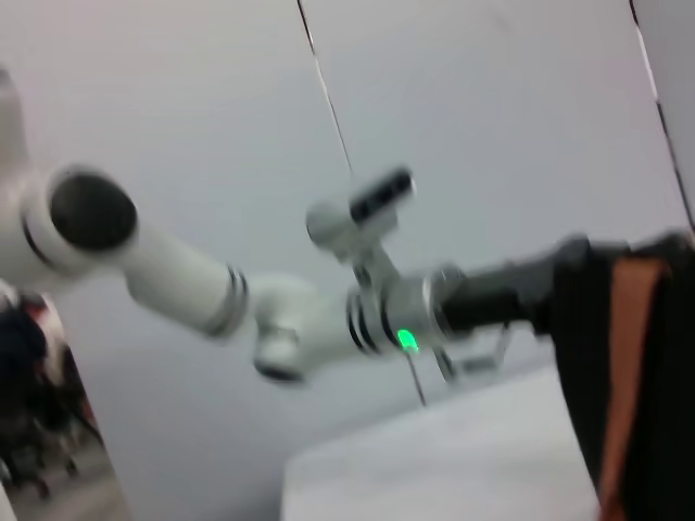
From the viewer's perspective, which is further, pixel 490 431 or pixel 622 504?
pixel 490 431

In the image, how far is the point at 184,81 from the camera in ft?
2.622

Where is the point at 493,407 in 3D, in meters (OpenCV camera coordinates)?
(0.157, 0.166, 0.749)

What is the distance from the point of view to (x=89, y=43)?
787 mm

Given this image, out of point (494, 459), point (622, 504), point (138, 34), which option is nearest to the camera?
point (622, 504)

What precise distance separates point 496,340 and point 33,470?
3821 mm

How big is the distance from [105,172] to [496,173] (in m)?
0.482

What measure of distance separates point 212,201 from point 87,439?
4.039 metres

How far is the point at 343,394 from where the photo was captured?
83.7 cm

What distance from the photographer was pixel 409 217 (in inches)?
32.72

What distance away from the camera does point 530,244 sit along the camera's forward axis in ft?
2.770

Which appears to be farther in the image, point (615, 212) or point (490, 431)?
point (615, 212)

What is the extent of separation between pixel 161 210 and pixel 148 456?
30.6cm

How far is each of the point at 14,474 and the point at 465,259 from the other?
3.784 metres

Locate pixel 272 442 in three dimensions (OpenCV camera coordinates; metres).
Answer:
(-0.105, 0.228, 0.833)

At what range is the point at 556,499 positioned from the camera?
512 millimetres

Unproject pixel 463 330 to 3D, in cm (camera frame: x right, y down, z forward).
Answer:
(7.9, 5.0, 48.1)

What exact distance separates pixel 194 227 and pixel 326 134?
199 mm

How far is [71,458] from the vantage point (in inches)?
162.49

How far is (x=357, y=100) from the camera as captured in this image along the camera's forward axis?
817 millimetres

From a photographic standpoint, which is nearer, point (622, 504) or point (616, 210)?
point (622, 504)

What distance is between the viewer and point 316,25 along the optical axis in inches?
31.77

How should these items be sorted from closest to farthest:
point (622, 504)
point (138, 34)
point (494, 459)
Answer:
point (622, 504) → point (494, 459) → point (138, 34)
